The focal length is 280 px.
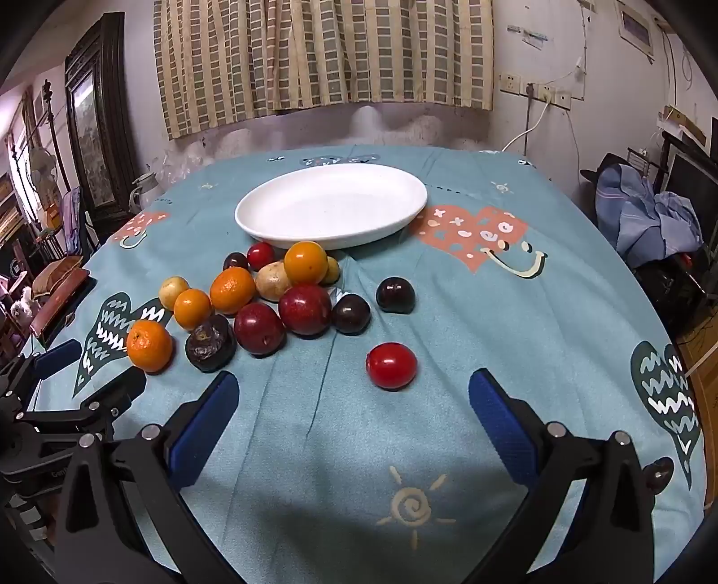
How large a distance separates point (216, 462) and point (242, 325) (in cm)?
10.1

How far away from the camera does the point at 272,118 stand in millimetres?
992

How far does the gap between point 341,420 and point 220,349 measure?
0.107 metres

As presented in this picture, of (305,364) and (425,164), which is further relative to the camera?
(425,164)

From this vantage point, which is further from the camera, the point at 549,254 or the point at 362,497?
the point at 549,254

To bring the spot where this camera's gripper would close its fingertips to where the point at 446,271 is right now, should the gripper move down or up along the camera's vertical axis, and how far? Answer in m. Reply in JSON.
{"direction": "up", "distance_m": 0.058}

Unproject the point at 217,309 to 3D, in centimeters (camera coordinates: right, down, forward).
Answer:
(-12.5, 1.4, 22.8)

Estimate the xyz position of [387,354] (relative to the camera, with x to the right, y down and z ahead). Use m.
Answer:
(0.020, 0.039, 0.173)

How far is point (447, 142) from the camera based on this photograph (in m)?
0.967

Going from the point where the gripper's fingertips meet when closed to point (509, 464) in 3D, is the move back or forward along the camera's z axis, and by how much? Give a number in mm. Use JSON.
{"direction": "back", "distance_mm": 63}

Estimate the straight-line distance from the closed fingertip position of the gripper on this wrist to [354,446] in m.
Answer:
0.058

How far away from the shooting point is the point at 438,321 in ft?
0.708

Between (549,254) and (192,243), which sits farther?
(192,243)

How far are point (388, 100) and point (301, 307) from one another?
0.958 m

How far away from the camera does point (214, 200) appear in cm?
45.4

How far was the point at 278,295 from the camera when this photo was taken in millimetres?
239

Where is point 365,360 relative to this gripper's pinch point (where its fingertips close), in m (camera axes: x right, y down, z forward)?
(0.006, 0.011, 0.067)

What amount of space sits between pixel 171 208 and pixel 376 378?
0.545 metres

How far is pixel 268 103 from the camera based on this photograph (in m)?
0.800

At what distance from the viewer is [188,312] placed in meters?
0.213

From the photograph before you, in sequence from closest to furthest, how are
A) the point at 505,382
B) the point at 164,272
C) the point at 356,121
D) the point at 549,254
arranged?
the point at 505,382 < the point at 549,254 < the point at 164,272 < the point at 356,121

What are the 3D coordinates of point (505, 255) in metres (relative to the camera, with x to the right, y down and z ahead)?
(0.160, -0.041, 0.264)

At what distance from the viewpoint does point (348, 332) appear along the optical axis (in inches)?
8.47

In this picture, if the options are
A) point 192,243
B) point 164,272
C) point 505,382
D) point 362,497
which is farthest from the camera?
point 192,243

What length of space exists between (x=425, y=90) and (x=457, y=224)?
0.810m

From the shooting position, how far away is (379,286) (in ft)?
0.748

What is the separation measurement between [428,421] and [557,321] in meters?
0.151
